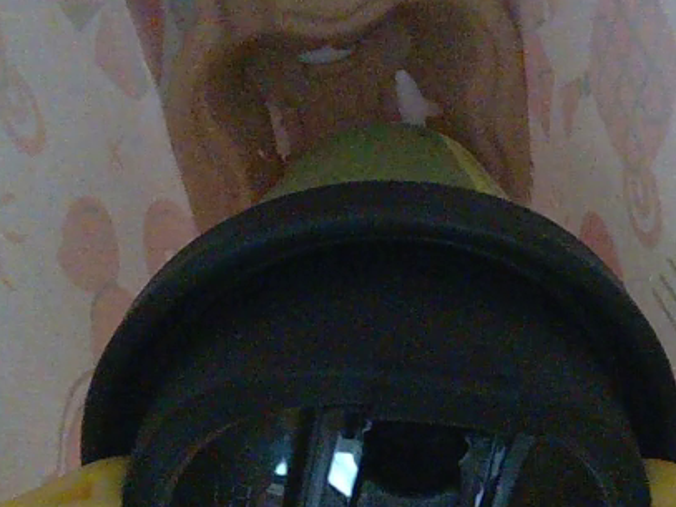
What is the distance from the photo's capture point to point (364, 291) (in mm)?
80

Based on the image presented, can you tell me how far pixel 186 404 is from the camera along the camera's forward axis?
73 mm

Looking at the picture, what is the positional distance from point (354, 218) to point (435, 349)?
0.064 ft

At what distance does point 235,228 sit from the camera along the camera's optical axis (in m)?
0.08

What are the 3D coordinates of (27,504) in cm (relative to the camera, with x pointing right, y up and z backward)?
(-3.7, -3.0, -8.2)

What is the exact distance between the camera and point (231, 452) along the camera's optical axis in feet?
0.26

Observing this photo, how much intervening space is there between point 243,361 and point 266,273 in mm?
15

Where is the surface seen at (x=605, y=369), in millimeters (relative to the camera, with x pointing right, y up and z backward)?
(36, -16, -85)

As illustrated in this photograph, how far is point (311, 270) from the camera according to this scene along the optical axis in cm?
8.4

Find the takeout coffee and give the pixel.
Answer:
[382, 428]

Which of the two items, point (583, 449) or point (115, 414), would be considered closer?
point (583, 449)

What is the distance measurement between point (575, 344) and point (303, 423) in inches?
1.40

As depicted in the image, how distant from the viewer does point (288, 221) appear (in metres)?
0.08

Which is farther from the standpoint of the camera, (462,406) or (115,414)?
(115,414)

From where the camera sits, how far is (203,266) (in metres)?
0.08

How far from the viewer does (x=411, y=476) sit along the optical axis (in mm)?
79

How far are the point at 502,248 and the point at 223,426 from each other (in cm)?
3.9
